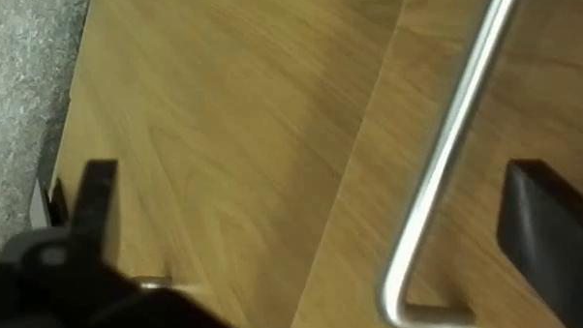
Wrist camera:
Estimate, in the real 3D scene, the distance from the point at (448, 19) to the tan cupboard door at (222, 65). [metres] Round it.
about 0.19 m

Of the two, the point at (212, 320) and the point at (167, 18), which one is farther back?
the point at (167, 18)

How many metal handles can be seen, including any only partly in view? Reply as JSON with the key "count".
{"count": 2}

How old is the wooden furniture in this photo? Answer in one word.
Unknown

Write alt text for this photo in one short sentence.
A close, tilted view of wood-grain furniture fronts with metal hardware, framed by dark gripper parts.

Tell which is farther away: the point at (582, 124) or the tan cupboard door at (222, 65).
the tan cupboard door at (222, 65)

